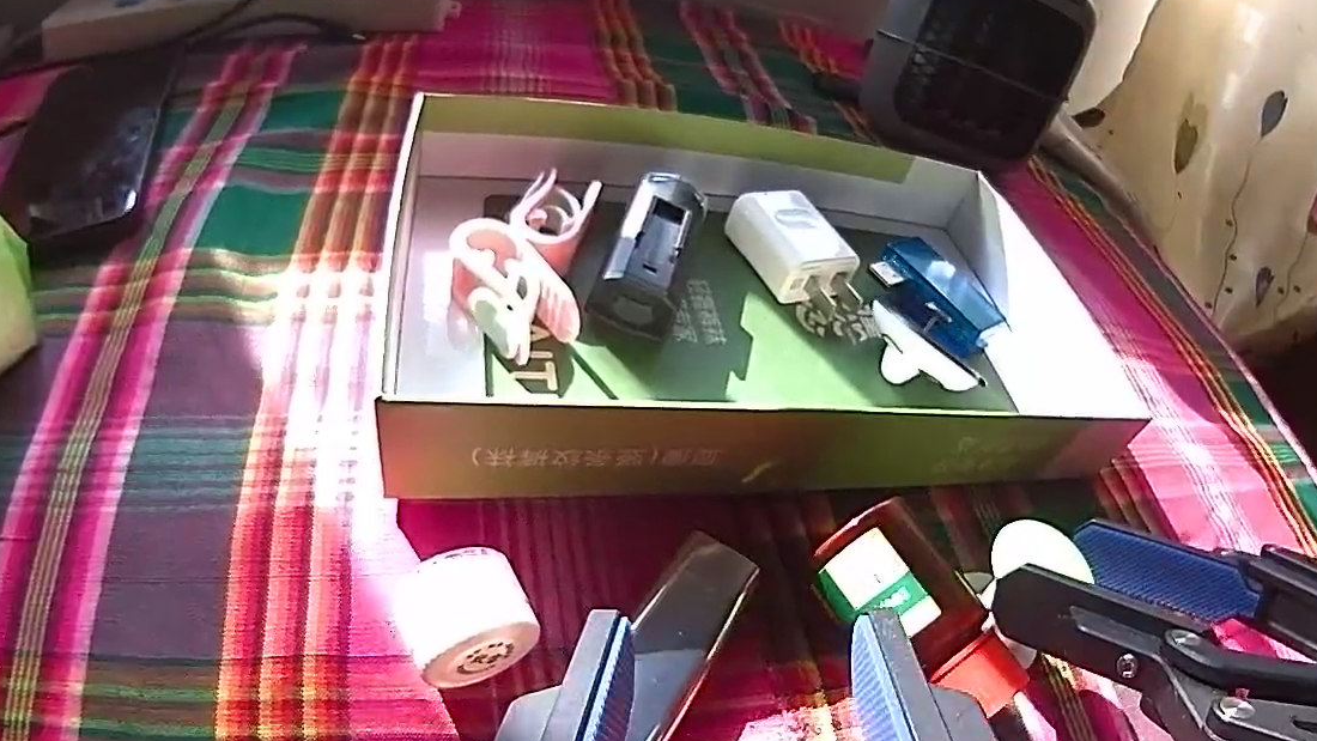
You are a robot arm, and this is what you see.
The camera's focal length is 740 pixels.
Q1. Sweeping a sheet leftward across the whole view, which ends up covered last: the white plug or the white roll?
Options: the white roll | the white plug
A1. the white roll

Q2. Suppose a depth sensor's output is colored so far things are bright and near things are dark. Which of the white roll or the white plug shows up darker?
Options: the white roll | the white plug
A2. the white roll

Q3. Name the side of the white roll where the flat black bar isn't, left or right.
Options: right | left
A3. left

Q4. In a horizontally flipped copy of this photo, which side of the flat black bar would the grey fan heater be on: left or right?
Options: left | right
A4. left

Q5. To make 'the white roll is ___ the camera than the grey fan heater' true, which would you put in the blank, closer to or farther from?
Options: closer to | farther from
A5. closer to

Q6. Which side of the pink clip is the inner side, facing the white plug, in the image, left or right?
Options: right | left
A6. right

